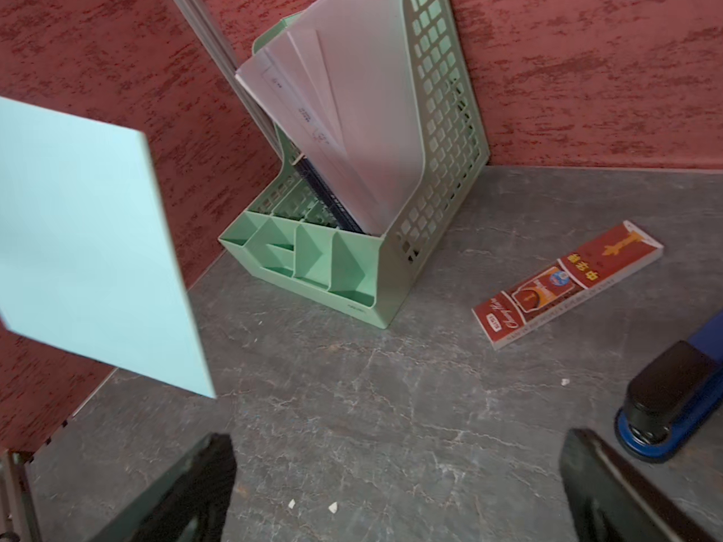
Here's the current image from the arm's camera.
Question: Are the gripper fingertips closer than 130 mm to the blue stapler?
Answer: no

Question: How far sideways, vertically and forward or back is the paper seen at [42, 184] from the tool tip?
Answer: left by 127 mm, up by 44 mm, forward by 65 mm

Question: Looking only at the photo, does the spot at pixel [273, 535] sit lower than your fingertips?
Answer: yes

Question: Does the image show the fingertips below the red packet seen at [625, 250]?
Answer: yes

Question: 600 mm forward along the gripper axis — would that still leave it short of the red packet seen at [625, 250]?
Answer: no

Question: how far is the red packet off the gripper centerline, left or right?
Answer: right by 237 mm

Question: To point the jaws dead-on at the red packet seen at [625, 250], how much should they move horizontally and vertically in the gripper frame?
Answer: right by 237 mm, down by 95 mm

